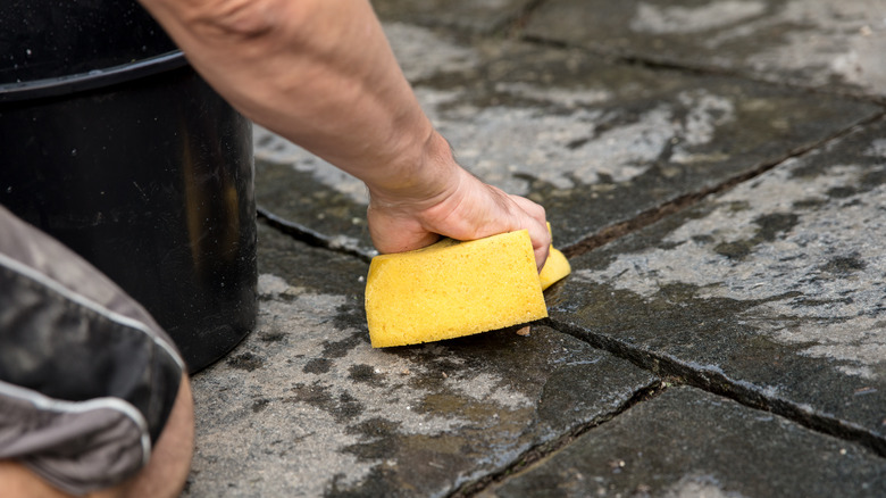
From where this photo was taken, how far away is the yellow sponge at column 452, row 289? No need to be exact. Answer: 89cm.
